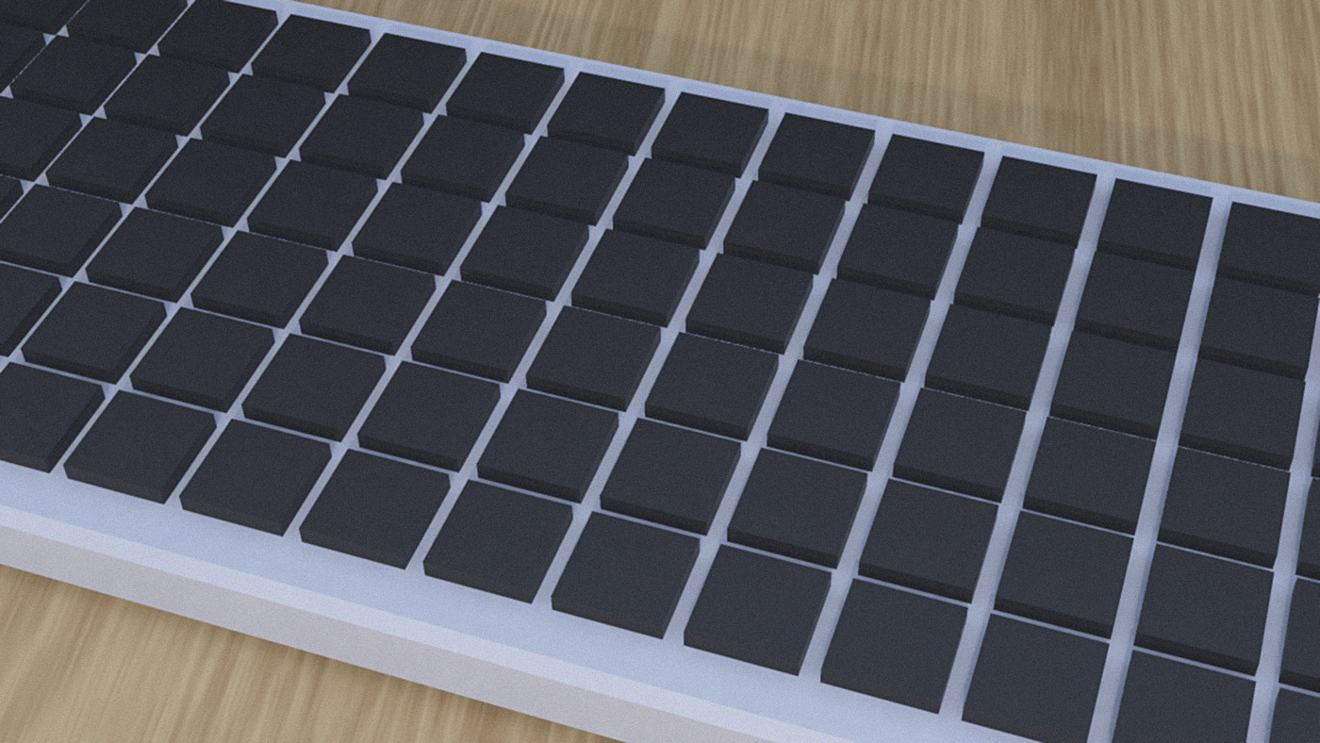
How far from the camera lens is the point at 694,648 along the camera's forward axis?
0.264 meters

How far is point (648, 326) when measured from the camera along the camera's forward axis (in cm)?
30.3

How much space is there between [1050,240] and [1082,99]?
0.060 meters

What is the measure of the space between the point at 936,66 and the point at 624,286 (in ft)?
0.325

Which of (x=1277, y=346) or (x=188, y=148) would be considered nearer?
(x=1277, y=346)

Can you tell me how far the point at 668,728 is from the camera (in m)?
0.262

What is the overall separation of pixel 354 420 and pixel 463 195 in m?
0.053

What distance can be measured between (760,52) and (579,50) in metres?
0.035

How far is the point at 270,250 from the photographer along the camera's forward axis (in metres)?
0.317

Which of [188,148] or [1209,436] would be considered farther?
[188,148]

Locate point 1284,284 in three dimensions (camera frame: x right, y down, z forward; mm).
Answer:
(98, -14, 310)

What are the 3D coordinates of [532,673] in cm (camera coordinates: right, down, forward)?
(-1.7, 4.1, 26.4)

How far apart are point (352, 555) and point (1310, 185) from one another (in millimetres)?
185

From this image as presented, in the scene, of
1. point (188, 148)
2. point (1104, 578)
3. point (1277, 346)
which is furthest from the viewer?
point (188, 148)

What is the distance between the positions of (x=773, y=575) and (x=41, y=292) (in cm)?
12.8

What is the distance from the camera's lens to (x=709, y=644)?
0.861 feet

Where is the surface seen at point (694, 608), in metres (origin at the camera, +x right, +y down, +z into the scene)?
(0.005, 0.032, 0.265)

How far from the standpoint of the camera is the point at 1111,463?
0.926 ft

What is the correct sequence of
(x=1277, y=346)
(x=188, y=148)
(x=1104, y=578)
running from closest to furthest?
(x=1104, y=578) → (x=1277, y=346) → (x=188, y=148)

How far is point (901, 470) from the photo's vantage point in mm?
283

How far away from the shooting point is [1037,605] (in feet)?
0.868

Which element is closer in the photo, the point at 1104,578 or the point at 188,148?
the point at 1104,578

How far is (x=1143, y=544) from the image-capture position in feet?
0.904
